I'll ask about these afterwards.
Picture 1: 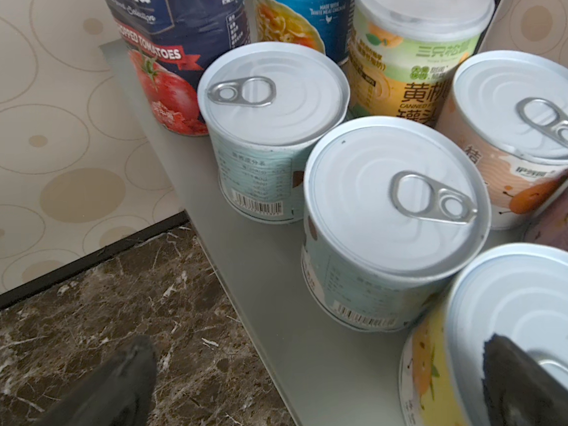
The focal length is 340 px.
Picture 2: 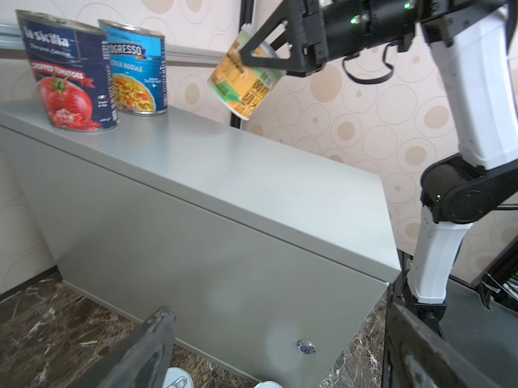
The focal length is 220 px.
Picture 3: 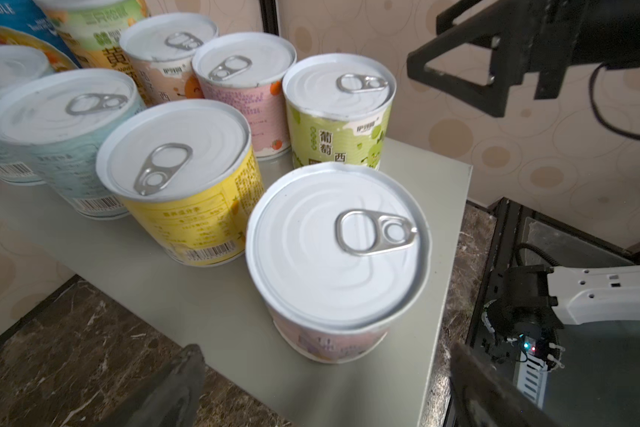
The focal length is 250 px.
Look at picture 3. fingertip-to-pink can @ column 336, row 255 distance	4 cm
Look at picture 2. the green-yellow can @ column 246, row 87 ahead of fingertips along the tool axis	25 cm
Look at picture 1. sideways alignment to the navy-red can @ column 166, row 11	Left by 7 cm
